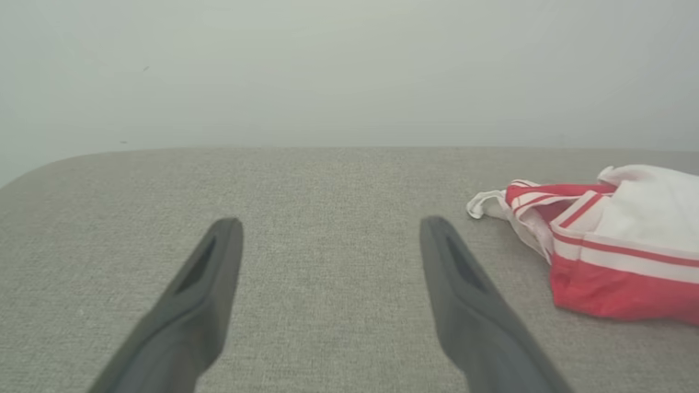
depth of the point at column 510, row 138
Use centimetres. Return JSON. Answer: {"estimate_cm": 64.1}
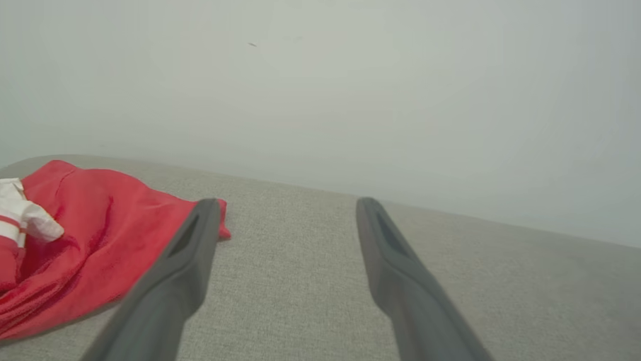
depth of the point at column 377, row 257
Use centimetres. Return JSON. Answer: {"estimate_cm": 8.5}
